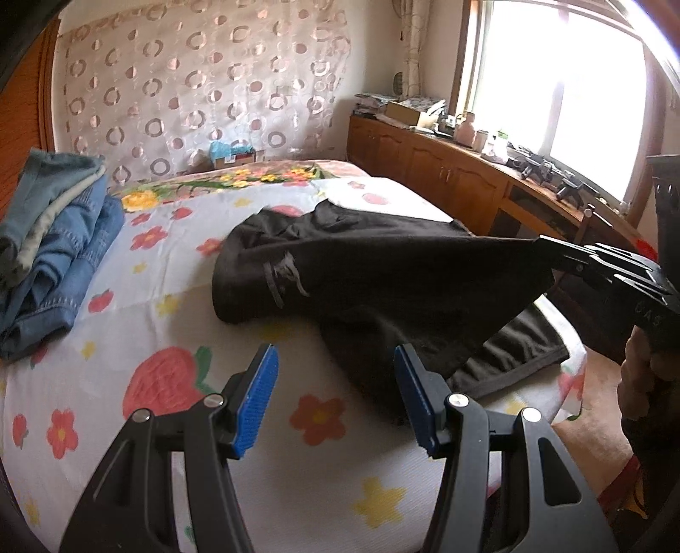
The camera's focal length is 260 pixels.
### How far back is the surface at (214,131) relative to the surface at (462,414), as seen by the camera (feet)? Format: JSON
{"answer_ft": 5}

### The surface at (216,421) from the surface at (319,130), distance (feet)? Format: JSON
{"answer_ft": 7}

### How much further from the lens than the surface at (313,309) is the surface at (283,82) (feet)? Format: JSON
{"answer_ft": 4}

### Out of the surface at (341,95) and the surface at (216,421), which is closer in? Format: JSON
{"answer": "surface at (216,421)"}

### Camera distance of the surface at (319,130) (feet)? Format: JSON
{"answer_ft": 6}

### The surface at (462,414) to the surface at (283,82), how far (feet)? Format: JSON
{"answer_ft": 7}

